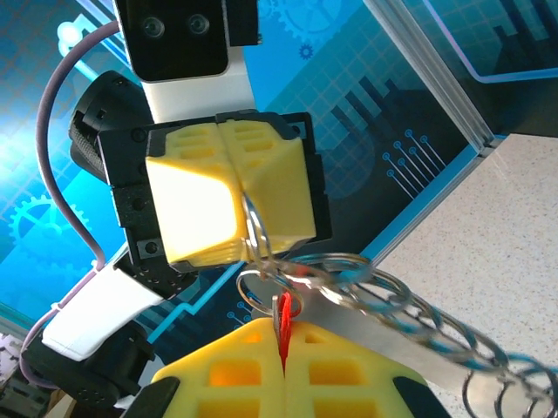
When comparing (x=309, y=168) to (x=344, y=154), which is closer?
(x=309, y=168)

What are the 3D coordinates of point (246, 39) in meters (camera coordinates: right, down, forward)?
(-0.016, -0.079, 0.155)

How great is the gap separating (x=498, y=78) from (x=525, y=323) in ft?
1.460

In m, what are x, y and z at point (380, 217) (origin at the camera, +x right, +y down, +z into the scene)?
(0.249, 0.012, 0.847)

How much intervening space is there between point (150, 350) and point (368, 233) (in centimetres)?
57.6

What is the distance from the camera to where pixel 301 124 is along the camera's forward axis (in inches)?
6.94

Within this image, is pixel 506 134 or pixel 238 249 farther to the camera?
pixel 506 134

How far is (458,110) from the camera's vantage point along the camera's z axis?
771mm

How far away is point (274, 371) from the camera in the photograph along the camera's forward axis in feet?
0.213

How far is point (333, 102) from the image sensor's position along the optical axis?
74.2 cm

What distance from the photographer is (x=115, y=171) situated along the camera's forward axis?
0.149 m

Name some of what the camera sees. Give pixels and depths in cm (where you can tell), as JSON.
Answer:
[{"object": "keyring", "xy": [391, 301]}, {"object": "key", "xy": [284, 324], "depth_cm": 8.5}]

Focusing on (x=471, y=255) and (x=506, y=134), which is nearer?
(x=471, y=255)

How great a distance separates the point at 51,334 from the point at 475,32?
77.1cm

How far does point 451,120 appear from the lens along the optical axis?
803mm

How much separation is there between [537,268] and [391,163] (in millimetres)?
387

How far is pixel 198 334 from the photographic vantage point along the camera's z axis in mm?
849

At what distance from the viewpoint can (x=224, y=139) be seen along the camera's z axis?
0.389 feet
